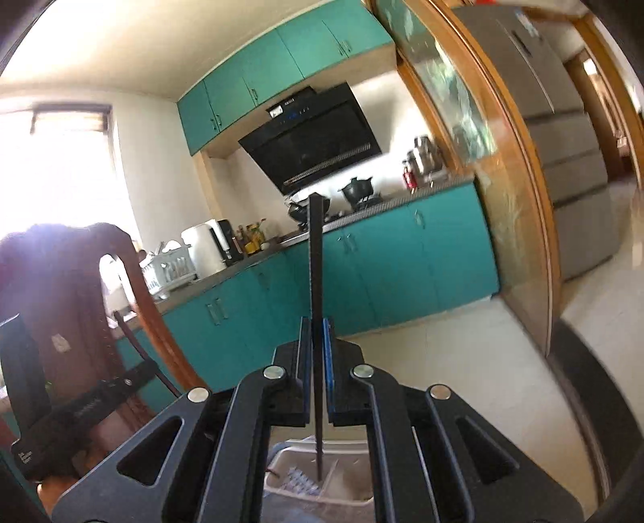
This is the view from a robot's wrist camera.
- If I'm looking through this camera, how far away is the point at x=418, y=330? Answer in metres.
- 1.397 m.
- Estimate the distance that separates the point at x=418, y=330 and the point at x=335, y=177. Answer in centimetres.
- roughly 126.8 cm
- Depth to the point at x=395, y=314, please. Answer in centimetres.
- About 150.1 cm from the camera.
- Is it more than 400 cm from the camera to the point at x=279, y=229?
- no
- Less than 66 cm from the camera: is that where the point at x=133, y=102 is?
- no
